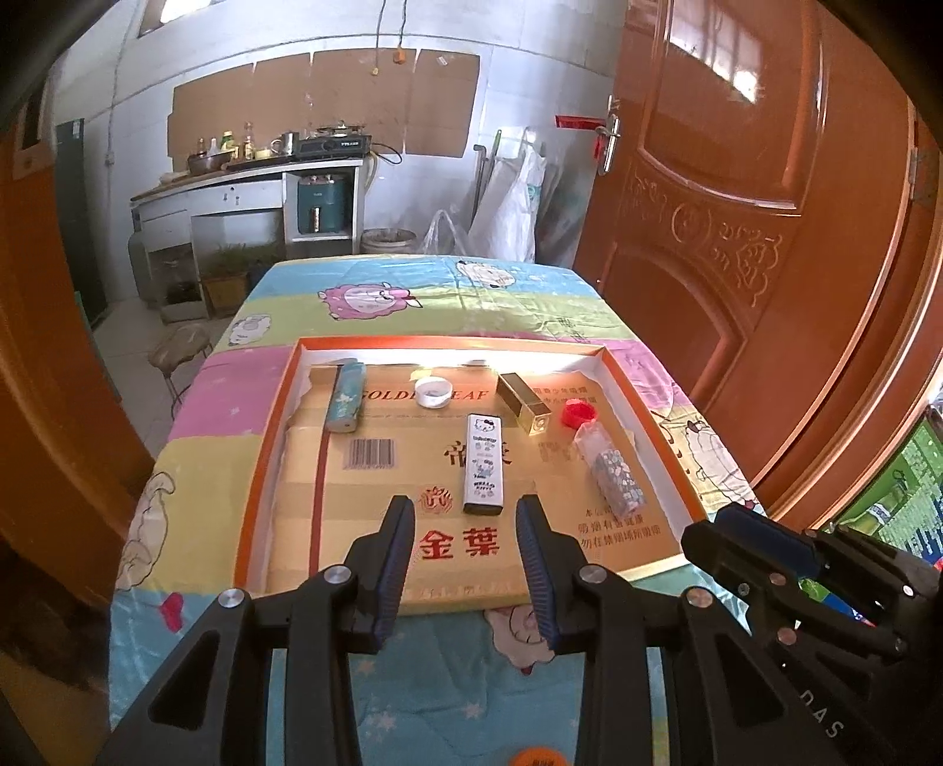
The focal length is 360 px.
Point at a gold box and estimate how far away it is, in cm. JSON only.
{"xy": [528, 408], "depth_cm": 27.9}
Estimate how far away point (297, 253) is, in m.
1.454
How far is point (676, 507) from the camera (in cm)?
23.9
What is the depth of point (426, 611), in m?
0.179
